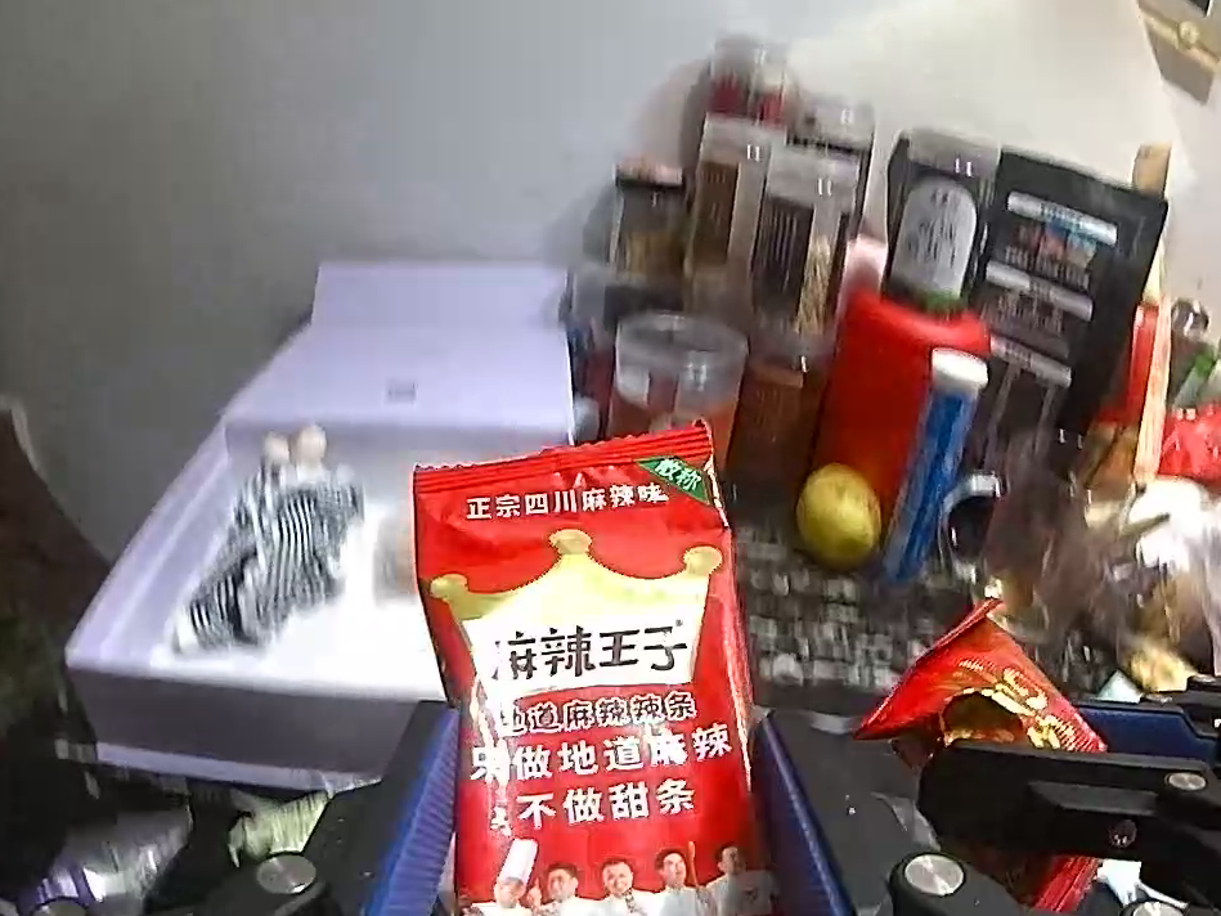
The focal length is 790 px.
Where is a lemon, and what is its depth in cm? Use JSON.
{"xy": [836, 517], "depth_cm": 45.9}
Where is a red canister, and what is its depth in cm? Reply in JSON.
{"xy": [901, 382], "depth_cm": 45.5}
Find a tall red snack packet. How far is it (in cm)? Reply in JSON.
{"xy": [605, 742], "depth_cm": 11.6}
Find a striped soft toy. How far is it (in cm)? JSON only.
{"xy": [277, 549], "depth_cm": 36.4}
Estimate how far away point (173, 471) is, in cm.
80.0
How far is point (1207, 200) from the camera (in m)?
0.571
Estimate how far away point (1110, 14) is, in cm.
47.1
